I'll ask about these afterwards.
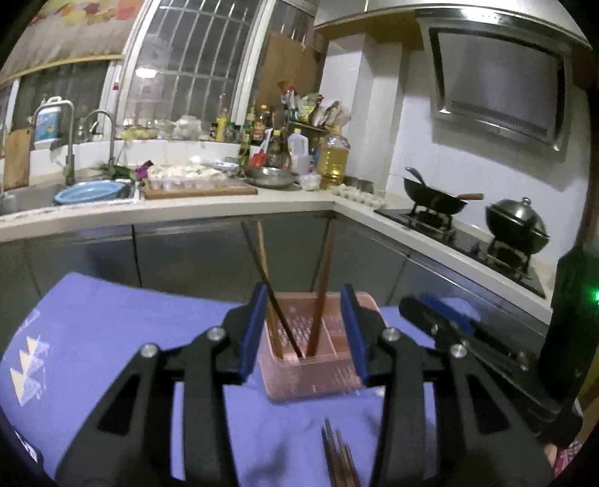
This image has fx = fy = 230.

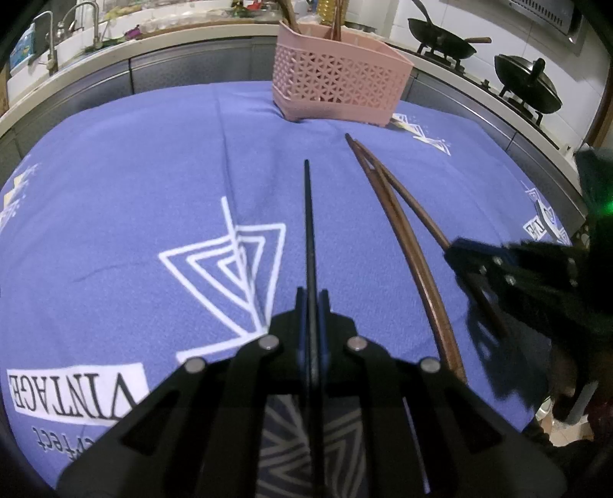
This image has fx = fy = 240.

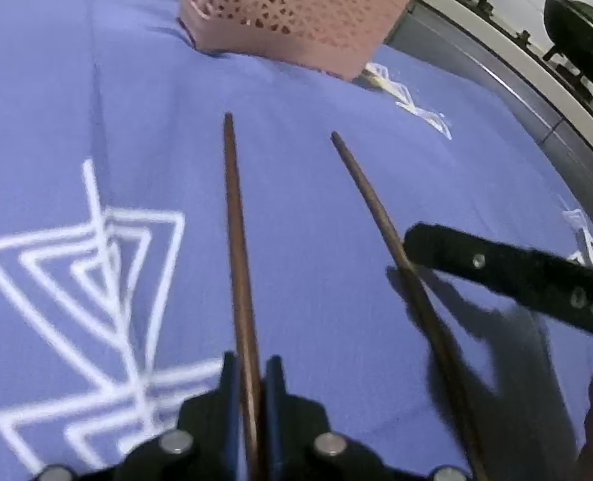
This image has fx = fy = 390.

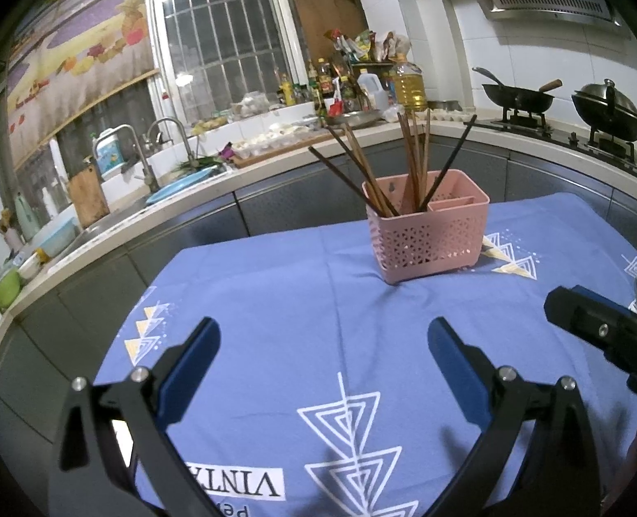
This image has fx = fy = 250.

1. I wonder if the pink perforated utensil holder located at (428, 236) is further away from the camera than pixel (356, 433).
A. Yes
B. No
A
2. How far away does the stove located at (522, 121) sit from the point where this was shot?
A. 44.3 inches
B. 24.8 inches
B
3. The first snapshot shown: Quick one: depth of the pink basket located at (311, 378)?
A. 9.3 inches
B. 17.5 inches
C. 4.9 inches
A
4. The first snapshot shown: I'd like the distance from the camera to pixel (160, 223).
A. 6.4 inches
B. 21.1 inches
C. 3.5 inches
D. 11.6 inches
B
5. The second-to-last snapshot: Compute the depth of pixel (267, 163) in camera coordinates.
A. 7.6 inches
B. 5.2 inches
A
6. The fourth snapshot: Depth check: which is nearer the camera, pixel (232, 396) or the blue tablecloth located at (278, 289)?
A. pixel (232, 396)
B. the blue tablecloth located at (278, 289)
A
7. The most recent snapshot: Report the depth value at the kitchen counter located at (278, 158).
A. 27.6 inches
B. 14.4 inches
A
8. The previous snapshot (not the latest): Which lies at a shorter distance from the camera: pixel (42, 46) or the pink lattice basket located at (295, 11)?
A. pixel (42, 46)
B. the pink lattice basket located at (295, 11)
A
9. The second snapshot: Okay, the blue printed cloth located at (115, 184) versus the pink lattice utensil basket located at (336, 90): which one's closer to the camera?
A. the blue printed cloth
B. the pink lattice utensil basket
A
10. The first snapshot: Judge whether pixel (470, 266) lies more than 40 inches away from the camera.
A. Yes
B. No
B
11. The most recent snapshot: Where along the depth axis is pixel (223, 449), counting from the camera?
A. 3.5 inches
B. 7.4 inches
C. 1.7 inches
B
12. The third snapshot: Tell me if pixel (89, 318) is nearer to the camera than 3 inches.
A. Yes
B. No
B
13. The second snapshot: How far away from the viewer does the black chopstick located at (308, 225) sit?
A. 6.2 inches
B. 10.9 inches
A
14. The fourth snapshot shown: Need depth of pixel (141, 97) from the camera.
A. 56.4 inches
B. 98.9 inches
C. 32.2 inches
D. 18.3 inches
C
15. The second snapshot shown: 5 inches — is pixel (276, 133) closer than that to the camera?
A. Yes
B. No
B
